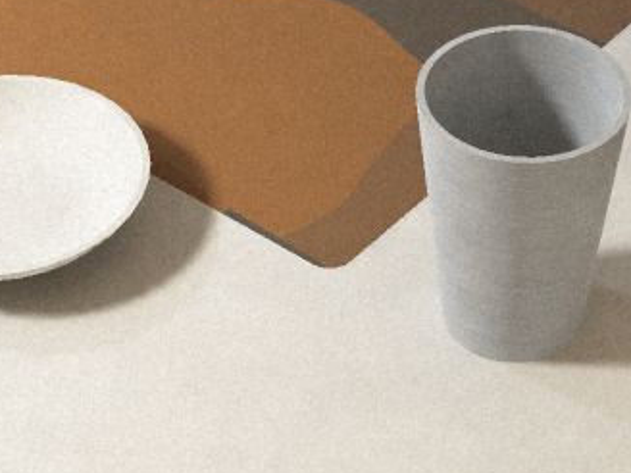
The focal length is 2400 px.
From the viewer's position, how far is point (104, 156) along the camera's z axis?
0.968 metres

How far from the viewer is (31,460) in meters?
0.865

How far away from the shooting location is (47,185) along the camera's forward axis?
0.966 m

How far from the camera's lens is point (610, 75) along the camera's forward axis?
85.2 cm

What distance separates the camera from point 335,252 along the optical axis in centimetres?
94.0

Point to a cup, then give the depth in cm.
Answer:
(510, 206), 83.0 cm

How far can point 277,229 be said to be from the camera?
0.951m

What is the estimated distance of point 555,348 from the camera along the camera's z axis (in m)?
0.896
